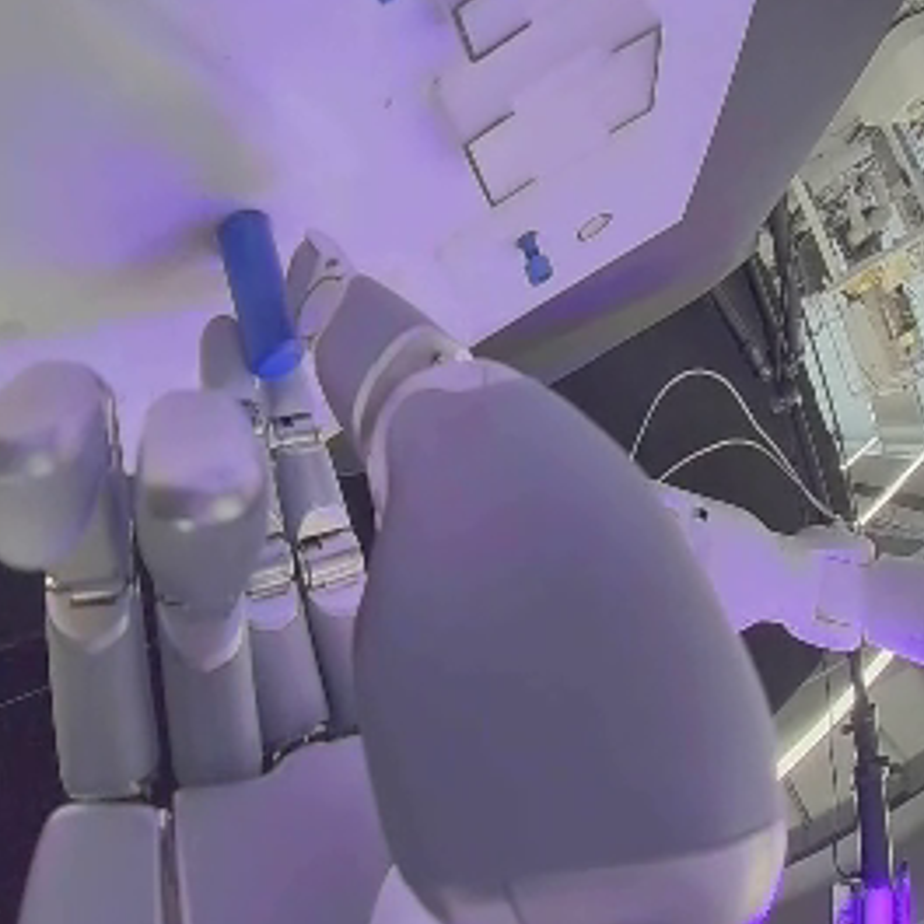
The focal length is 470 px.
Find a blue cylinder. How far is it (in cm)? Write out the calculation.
Position in the image: (274, 348)
Endpoints: (238, 211), (280, 377)
Size in pixels = sqrt((280 - 238)**2 + (377 - 211)**2) = 171 px
Physical size ~ 4.3 cm
Distance = focal length * physical size / size in pixels = 470 * 4.3 / 171 = 11.8 cm
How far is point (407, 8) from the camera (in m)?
0.098
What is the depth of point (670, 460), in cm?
69.5
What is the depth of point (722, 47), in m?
0.146
